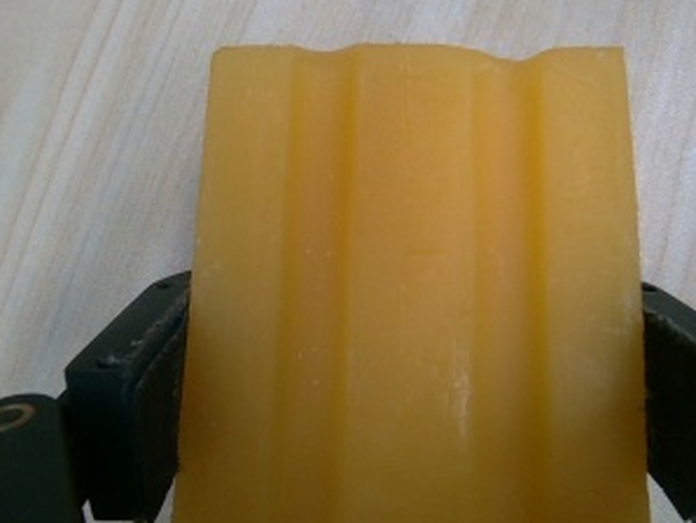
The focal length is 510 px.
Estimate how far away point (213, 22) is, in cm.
12.2
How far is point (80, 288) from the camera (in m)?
0.11
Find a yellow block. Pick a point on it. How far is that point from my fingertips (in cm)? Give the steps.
Where the fingertips would meet: at (398, 297), depth ≈ 11.2 cm
Yellow block: at (416, 379), depth ≈ 6.9 cm
Ahead = object depth - fingertip depth = 6.9 - 11.2 = -4.3 cm
Right of the fingertips ≈ -0.2 cm
Down from the fingertips ≈ 0.9 cm
Total distance = sqrt(ahead^2 + right^2 + down^2) = sqrt((-4.3)^2 + (-0.2)^2 + 0.9^2) = 4.4 cm
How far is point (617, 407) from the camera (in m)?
0.07
